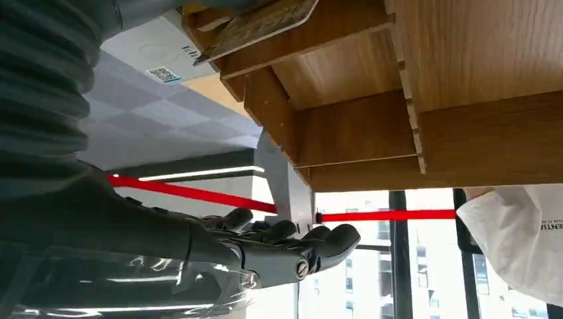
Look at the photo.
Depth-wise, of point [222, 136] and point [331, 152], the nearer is point [331, 152].
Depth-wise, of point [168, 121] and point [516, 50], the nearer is point [516, 50].
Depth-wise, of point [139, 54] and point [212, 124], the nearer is point [139, 54].
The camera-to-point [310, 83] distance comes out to 22.6 cm.
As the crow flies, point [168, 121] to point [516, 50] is 286.4 cm.
